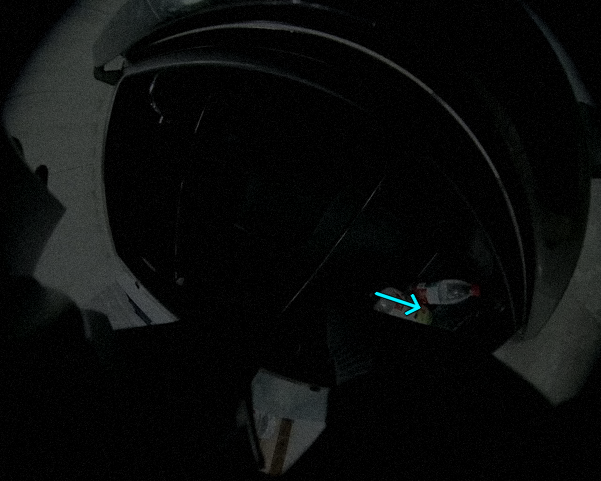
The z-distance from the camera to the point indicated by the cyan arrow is 29 cm.
